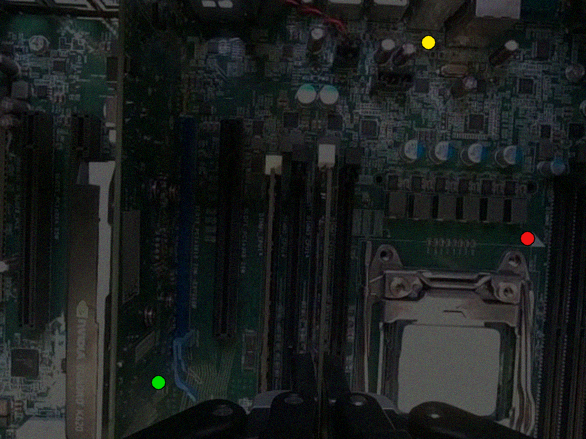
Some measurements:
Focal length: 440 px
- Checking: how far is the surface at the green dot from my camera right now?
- ~15.8 cm
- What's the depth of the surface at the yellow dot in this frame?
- ~19.0 cm
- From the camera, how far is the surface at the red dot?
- ~19.1 cm
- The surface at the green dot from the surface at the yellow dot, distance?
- ~17.6 cm
